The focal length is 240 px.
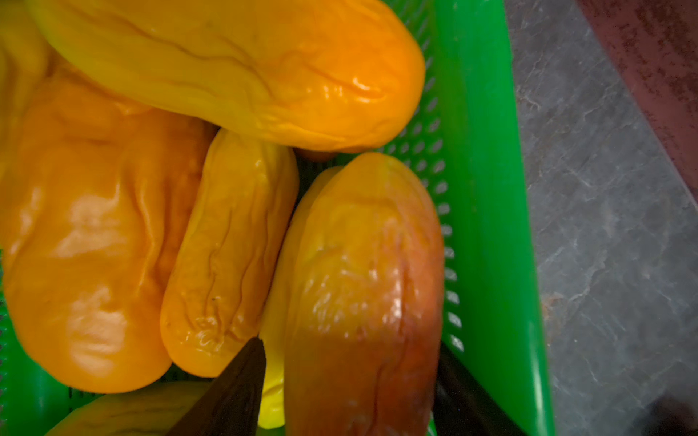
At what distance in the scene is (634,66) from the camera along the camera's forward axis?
22.0cm

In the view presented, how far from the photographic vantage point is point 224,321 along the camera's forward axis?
104 mm

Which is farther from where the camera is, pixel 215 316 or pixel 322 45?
pixel 215 316

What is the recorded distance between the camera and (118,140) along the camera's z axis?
9.7 cm

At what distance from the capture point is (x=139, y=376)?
10.8 centimetres

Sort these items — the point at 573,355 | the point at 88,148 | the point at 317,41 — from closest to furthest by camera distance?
the point at 317,41, the point at 88,148, the point at 573,355

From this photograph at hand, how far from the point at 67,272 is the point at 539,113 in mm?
288

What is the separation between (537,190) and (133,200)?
244 mm

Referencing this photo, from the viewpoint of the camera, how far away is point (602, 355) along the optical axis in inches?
6.88

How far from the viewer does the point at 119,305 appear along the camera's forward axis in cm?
9.9

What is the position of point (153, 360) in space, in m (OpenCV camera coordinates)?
(-0.086, 0.061, 0.109)

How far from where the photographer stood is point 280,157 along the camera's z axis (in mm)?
110

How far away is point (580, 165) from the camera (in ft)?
0.611

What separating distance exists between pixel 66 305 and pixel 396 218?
129mm

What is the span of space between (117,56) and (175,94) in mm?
18

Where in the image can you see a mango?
[362,245]

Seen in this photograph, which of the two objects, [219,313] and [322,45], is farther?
[219,313]

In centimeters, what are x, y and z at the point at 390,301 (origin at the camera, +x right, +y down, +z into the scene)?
(1.2, 2.2, 6.6)
